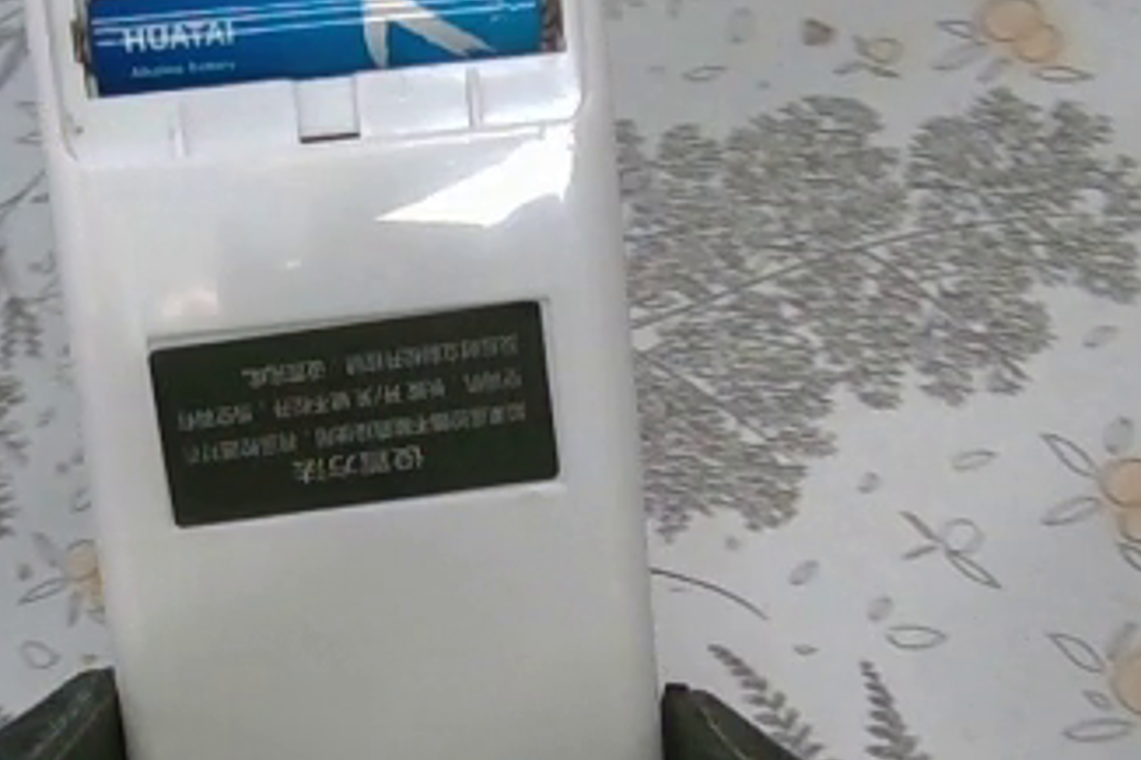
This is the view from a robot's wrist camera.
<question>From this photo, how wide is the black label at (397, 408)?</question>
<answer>1.6 cm</answer>
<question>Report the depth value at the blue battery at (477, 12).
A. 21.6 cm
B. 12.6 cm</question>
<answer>B</answer>
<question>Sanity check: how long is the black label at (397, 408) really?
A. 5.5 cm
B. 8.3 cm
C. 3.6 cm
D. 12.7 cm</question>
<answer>C</answer>
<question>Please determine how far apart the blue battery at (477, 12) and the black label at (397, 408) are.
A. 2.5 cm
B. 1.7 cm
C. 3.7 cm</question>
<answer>C</answer>
